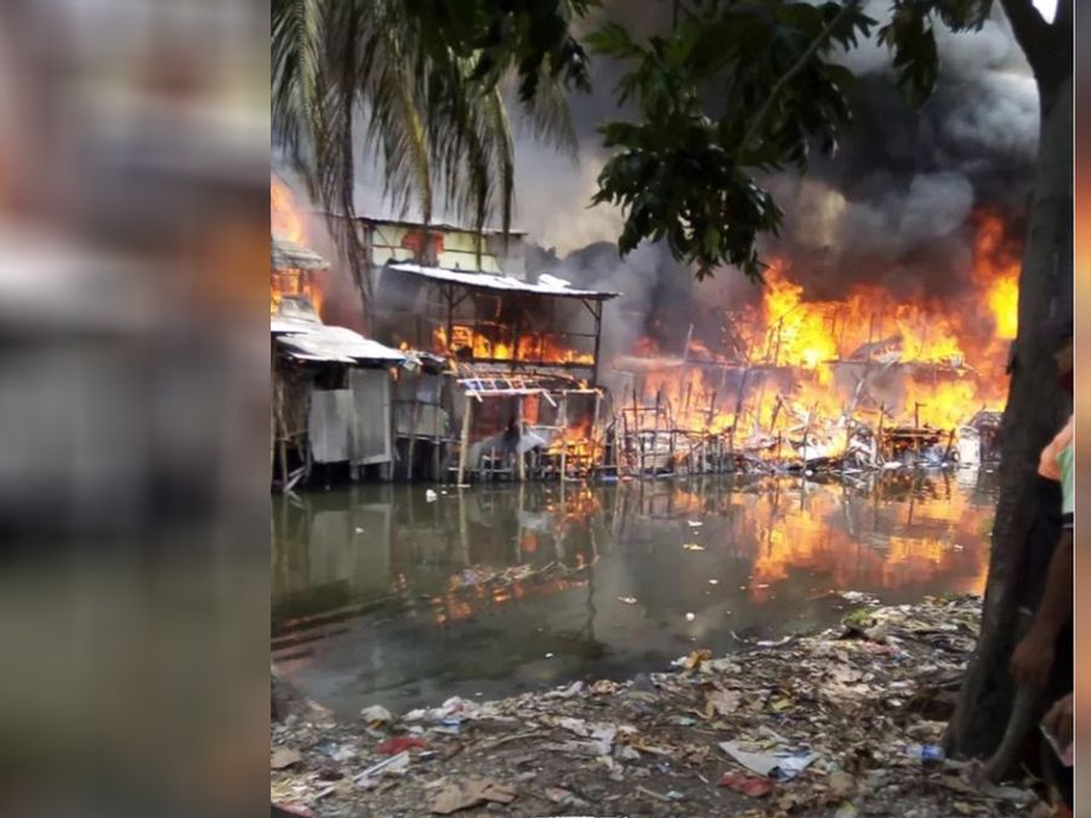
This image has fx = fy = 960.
Work out how far the tree trunk is from the camera's viewpoint. Report lengths in metres.
3.23 m.
Would the tree trunk make it through a 0.078 m-wide passage?
No.
